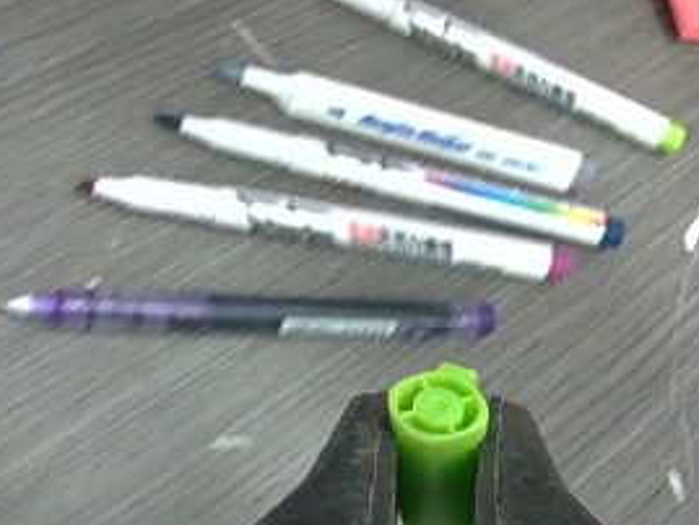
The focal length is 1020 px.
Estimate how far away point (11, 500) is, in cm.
21.9
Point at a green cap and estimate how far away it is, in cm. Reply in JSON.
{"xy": [435, 409], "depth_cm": 12.7}
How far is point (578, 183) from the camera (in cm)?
30.4
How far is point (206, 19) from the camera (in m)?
0.282
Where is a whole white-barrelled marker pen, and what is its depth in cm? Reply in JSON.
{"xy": [515, 66], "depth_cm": 30.8}
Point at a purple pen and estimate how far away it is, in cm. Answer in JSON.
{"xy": [66, 307], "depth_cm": 23.1}
